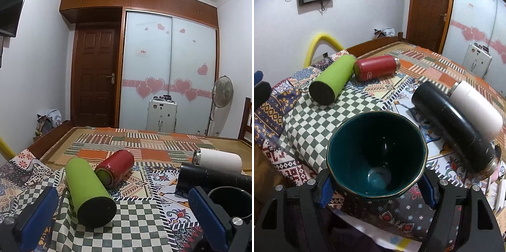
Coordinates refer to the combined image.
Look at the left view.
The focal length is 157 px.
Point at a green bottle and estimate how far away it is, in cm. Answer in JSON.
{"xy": [89, 189], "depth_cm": 22.9}
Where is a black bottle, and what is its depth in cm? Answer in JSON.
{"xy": [215, 180], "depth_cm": 28.3}
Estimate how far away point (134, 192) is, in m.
0.326
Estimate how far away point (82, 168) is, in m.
0.297
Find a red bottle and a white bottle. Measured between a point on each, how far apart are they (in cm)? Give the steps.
Red bottle: pixel (117, 167), depth ≈ 33.1 cm
White bottle: pixel (217, 158), depth ≈ 33.7 cm
Offset across the image ≈ 24.7 cm
Depth offset = 33.7 − 33.1 = 0.6 cm
Total distance = √(offset across the image² + depth offset²) = √(24.7² + 0.6²) = 24.7 cm
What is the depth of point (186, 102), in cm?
212.6
